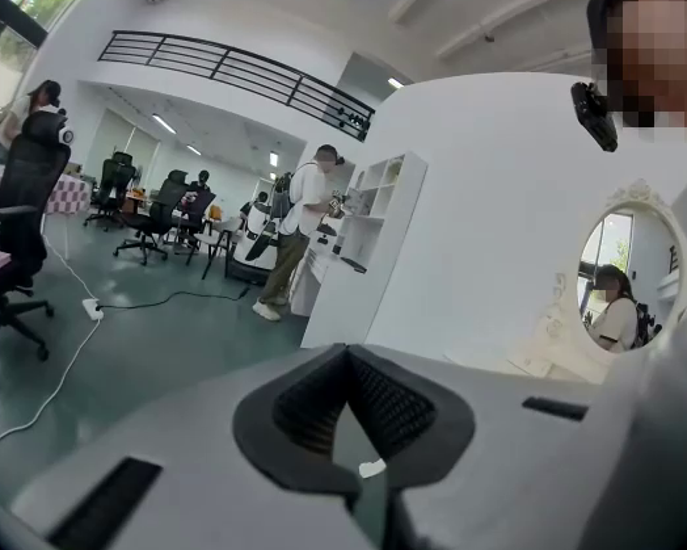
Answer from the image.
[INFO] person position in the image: column 308, row 225
